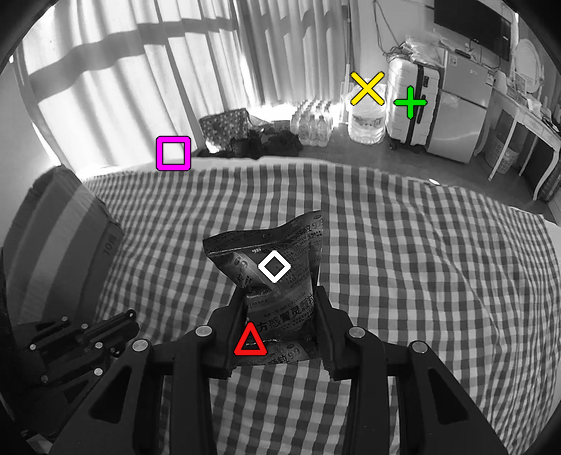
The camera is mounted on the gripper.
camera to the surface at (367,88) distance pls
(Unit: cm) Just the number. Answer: 104.9
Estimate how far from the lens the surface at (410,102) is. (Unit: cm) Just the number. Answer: 95.0
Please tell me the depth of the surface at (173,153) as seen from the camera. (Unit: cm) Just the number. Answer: 98.4
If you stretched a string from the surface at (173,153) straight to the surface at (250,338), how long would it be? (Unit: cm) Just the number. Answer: 115.0
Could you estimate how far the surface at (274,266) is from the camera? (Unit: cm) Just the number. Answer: 10.4
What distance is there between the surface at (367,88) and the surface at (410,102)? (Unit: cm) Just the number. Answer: 28.6
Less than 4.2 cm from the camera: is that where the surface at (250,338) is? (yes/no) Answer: no
